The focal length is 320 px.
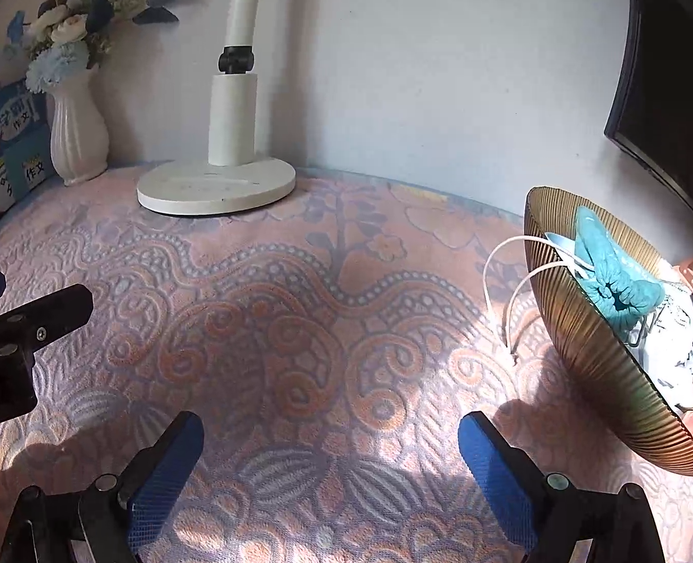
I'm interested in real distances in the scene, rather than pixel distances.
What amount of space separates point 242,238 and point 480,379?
184 mm

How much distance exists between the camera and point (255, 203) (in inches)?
9.75

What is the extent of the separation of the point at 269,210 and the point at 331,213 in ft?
0.169

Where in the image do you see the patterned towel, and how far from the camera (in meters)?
(304, 320), 0.173 meters

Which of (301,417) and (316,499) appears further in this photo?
(301,417)

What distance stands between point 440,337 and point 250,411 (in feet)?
0.369

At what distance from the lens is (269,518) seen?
93 millimetres

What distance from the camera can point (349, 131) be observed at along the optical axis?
1.143ft

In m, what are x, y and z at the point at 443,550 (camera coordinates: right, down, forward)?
(0.042, 0.106, 0.089)

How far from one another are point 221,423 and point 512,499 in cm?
11.6

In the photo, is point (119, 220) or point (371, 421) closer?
point (371, 421)

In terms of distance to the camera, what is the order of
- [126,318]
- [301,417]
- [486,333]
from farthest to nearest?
1. [486,333]
2. [126,318]
3. [301,417]

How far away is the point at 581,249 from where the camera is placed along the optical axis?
12.7cm

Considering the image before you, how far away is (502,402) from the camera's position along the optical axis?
0.482ft

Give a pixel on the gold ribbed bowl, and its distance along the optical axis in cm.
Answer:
[581, 350], 12.0 cm

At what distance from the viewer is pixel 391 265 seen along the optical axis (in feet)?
0.723

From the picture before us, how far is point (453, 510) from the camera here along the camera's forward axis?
0.103 metres

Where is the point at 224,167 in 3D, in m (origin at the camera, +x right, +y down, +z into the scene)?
(-0.122, -0.121, 0.296)

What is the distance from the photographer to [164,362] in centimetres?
13.7
